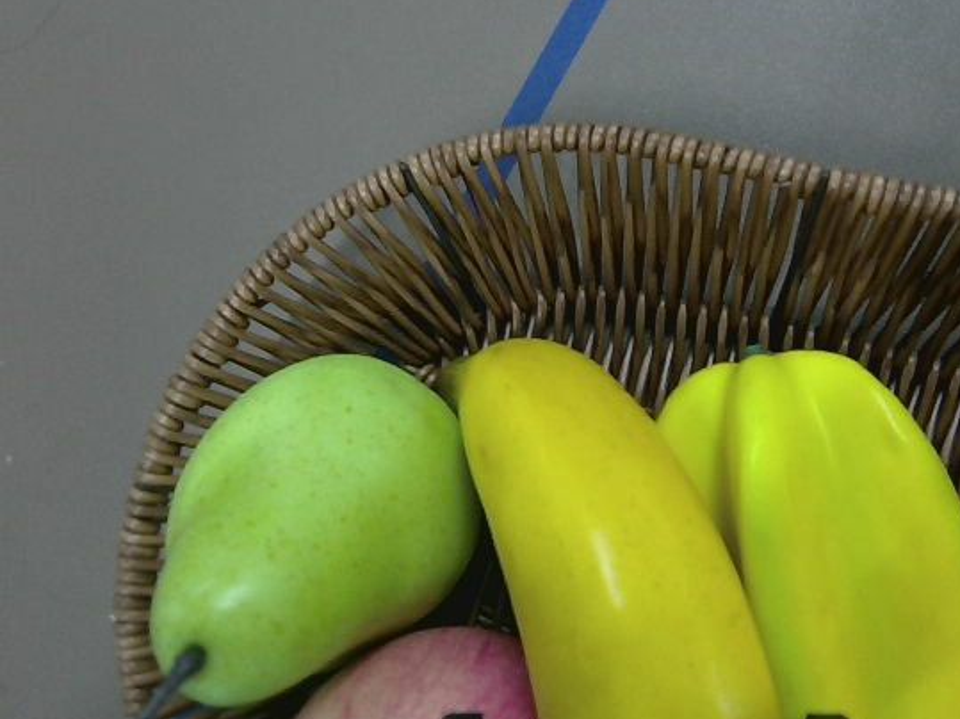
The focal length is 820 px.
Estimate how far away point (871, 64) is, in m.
0.233
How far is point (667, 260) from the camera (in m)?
0.219
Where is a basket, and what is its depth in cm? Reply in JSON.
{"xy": [663, 251], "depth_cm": 22.0}
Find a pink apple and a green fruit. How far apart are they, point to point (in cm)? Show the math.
Pink apple: pixel (433, 673), depth ≈ 16.2 cm
Green fruit: pixel (323, 527), depth ≈ 16.9 cm
Offset in the image plane ≈ 3.6 cm
Depth offset = 16.9 - 16.2 = 0.7 cm
Distance = sqrt(offset in the image plane^2 + depth offset^2) = sqrt(3.6^2 + 0.7^2) = 3.7 cm
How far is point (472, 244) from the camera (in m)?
0.224
